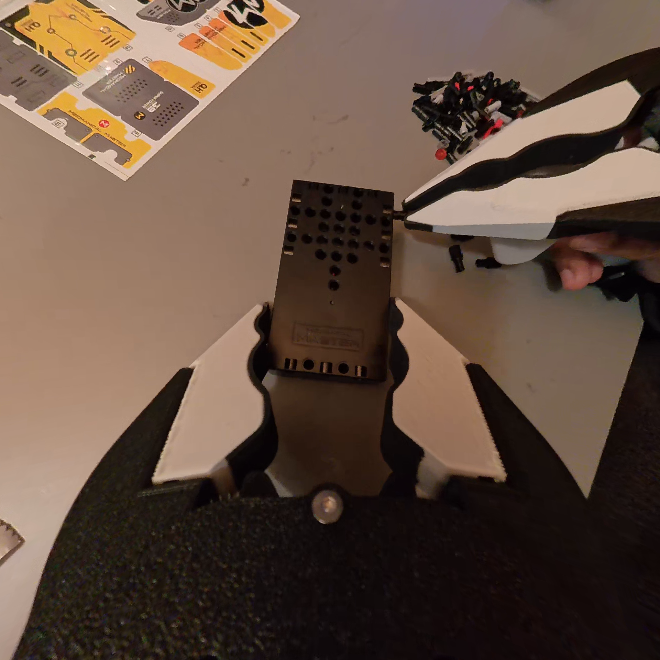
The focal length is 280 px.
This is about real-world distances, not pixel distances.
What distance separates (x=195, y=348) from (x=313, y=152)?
0.490 feet

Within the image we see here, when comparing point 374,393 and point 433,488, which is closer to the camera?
point 433,488

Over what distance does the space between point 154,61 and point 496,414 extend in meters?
0.27

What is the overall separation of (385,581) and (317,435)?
104 millimetres

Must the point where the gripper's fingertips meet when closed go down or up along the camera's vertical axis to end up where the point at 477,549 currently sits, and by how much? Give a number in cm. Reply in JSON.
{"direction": "down", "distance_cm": 5.1}

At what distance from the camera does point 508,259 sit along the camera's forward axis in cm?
16.4

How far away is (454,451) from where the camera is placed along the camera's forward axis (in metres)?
0.07

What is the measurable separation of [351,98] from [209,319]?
194 millimetres

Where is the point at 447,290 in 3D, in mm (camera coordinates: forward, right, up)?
(182, 77, 26)

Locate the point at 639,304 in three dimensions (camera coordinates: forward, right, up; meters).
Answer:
(0.213, 0.239, 0.020)

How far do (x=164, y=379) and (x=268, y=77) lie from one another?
214 millimetres

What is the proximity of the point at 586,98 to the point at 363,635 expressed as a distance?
0.20m

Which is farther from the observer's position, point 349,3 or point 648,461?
point 349,3

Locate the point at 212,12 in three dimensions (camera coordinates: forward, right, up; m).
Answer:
(0.198, -0.084, 0.228)

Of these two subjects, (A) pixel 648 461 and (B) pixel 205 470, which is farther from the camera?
(A) pixel 648 461

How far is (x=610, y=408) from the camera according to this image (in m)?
0.18

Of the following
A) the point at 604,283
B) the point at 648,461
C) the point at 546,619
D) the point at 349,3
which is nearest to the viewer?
the point at 546,619

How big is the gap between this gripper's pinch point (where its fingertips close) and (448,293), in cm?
8.4

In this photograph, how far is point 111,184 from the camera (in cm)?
15.5

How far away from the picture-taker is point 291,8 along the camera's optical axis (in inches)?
8.49

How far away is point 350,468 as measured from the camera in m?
0.14

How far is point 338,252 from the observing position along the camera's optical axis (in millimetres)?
144

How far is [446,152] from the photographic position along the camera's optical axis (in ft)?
0.68

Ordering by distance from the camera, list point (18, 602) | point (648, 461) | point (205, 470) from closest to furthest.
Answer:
1. point (205, 470)
2. point (18, 602)
3. point (648, 461)

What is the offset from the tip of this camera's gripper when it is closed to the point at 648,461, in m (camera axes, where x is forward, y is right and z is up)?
(0.014, 0.192, -0.094)

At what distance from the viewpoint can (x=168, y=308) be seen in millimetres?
145

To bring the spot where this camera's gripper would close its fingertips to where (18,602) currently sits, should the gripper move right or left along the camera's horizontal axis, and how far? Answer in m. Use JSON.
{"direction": "left", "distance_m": 0.121}
